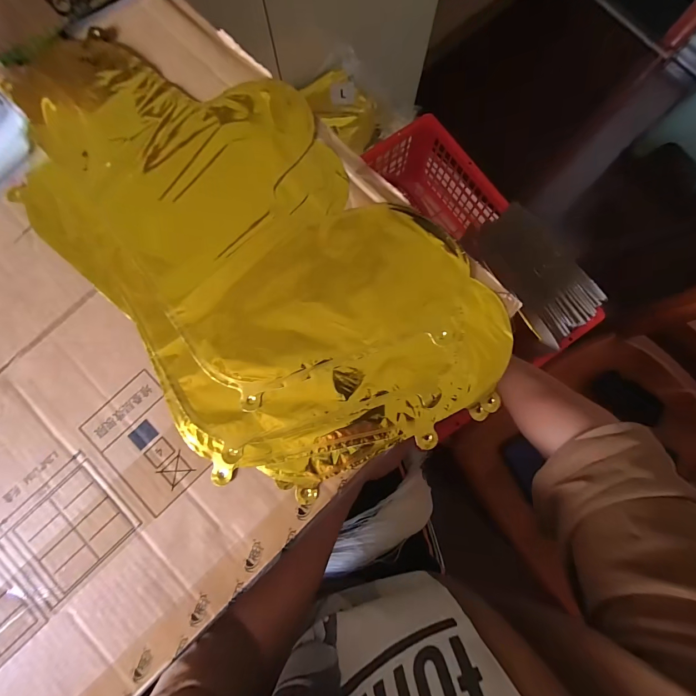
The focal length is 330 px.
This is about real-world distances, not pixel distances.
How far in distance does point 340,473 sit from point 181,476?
11.9 centimetres

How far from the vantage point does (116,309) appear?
258 millimetres

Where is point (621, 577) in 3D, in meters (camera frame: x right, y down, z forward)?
(0.157, 0.132, 0.194)

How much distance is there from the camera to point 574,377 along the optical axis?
2.051ft

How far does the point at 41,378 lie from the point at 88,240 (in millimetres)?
115

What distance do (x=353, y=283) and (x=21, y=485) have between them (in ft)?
0.950

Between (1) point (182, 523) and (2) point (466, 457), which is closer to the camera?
(1) point (182, 523)

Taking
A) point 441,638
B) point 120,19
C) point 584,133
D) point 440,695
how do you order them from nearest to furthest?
point 440,695
point 441,638
point 120,19
point 584,133

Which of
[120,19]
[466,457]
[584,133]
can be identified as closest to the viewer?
[120,19]

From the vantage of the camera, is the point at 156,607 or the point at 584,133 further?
the point at 584,133

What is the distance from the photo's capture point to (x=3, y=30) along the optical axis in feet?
0.908

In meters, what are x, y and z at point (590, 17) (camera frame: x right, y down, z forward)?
(0.918, -1.252, 1.236)

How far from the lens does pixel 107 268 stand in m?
0.264

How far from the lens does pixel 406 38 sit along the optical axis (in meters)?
0.852

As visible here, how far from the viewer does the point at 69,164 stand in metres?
0.277

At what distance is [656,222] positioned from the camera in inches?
44.06

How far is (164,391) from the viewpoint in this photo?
250 mm

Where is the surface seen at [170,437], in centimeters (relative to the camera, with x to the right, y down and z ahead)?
(-13.4, 6.7, 24.8)

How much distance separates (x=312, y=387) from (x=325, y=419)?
1.03 inches

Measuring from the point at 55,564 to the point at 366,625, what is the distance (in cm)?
23.1

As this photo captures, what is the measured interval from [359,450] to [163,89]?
0.357 metres

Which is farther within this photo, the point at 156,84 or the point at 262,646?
the point at 156,84

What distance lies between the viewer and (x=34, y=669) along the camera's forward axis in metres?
0.234
